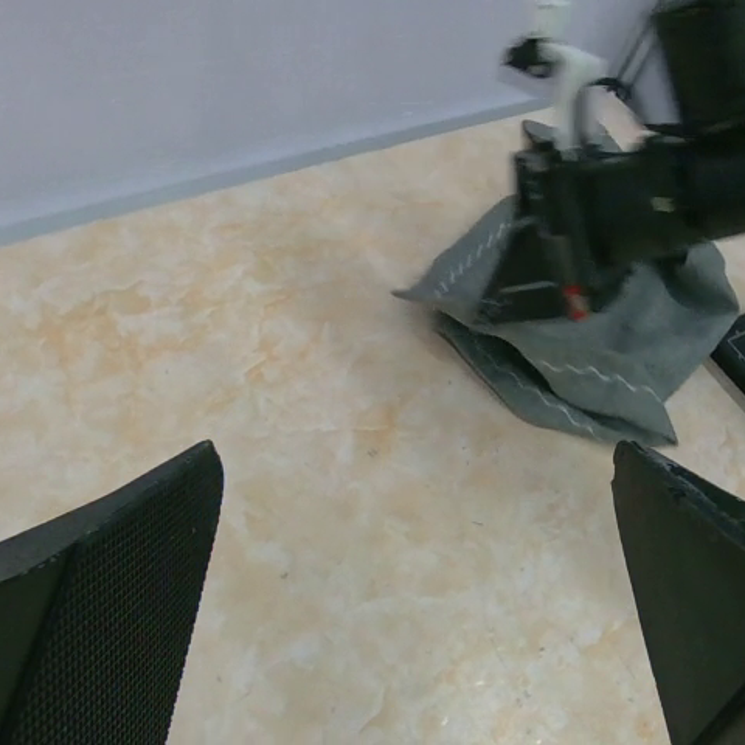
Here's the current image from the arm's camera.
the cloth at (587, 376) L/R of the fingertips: Right
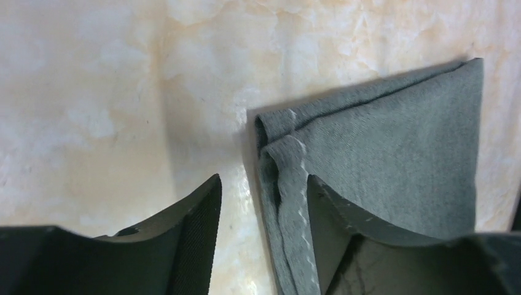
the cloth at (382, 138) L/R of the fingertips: Right
